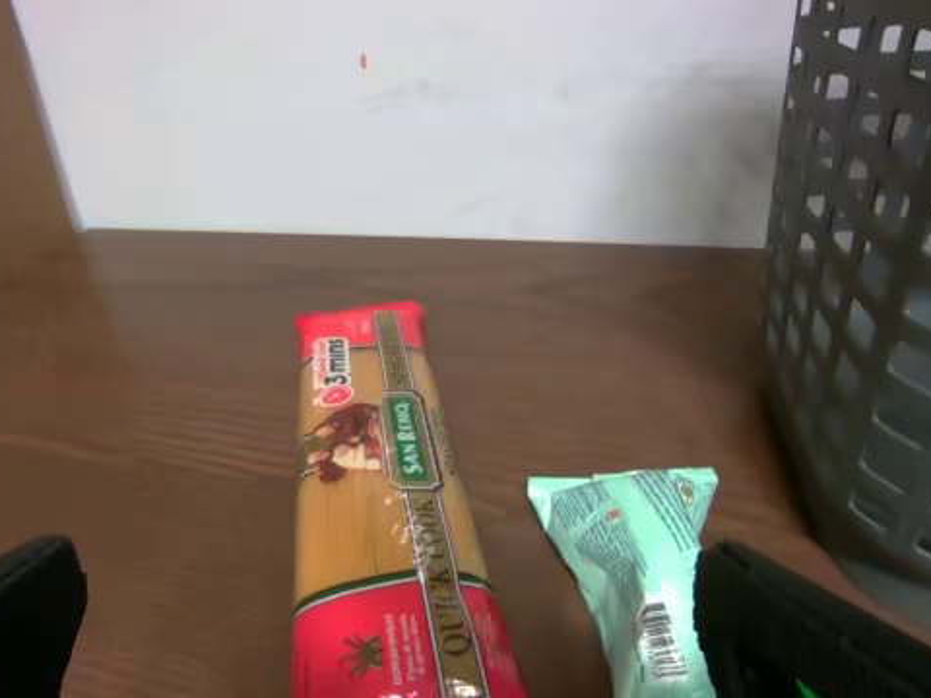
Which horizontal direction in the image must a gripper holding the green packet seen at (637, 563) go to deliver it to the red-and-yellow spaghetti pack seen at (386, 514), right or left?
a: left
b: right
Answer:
a
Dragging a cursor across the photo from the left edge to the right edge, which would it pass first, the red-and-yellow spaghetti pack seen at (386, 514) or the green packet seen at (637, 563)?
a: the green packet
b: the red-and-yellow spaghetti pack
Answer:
b
